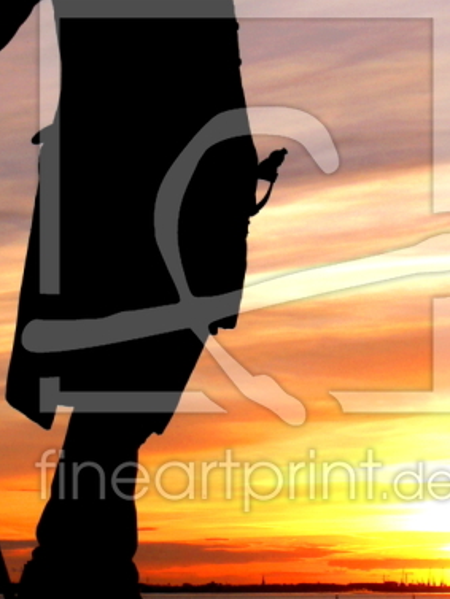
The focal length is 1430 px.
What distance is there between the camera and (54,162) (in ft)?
15.5

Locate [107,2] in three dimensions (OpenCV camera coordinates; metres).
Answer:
(-0.39, -0.98, 4.71)

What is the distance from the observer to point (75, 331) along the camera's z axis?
15.1ft

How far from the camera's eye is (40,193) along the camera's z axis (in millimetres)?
4739

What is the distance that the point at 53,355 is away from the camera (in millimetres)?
4614

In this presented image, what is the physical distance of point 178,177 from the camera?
4668 millimetres

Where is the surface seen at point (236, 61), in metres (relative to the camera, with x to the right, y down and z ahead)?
(0.04, -0.81, 4.85)

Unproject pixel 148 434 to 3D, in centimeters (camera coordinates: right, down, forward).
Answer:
(-25, 43, 462)

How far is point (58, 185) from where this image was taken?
4698 mm

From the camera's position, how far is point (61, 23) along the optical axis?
4.76 m

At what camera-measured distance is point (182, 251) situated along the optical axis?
4699 mm

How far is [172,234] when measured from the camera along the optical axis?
15.3ft
